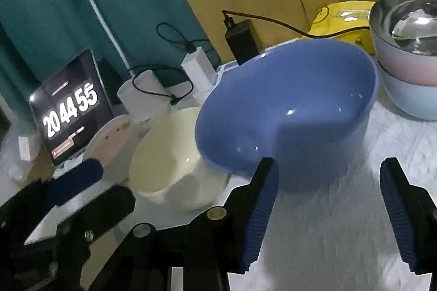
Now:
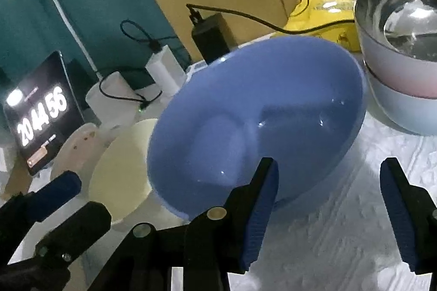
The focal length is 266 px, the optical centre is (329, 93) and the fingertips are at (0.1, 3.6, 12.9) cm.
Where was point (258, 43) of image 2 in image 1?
[285, 46]
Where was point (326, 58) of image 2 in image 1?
[344, 58]
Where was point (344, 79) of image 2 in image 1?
[360, 76]
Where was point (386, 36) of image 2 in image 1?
[394, 39]
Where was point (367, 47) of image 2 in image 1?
[379, 47]
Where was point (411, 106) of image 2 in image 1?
[415, 94]
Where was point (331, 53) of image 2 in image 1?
[349, 54]
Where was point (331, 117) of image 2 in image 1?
[347, 108]
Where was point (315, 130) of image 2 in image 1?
[332, 119]
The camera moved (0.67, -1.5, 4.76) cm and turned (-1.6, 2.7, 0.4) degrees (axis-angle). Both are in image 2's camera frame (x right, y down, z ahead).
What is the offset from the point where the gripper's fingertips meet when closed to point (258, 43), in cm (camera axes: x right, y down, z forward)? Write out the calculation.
Match in image 1: (285, 46)
Lens distortion: too large to triangulate
Depth by eye ≈ 22.3 cm
Right of the camera ≈ -6.1 cm
Down from the camera ≈ -4.4 cm
From the fingertips = (right, down, depth) - fingertips = (-6.1, -4.4, 22.3) - (0.1, 3.6, 12.9) = (-6.2, -8.0, 9.4) cm
Between the fingers? no
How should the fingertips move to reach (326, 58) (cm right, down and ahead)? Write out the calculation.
Match in image 1: (344, 58)
Lens distortion: too large to triangulate
Depth by eye ≈ 20.3 cm
Right of the camera = (x - centre x) · depth / focal length = (326 - 329) · 20.3 / 266 = -0.2 cm
Down from the camera = (y - centre y) · depth / focal length = (58 - 93) · 20.3 / 266 = -2.7 cm
From the fingertips = (right, down, depth) - fingertips = (-0.2, -2.7, 20.3) - (0.1, 3.6, 12.9) = (-0.3, -6.3, 7.4) cm
Between the fingers? no
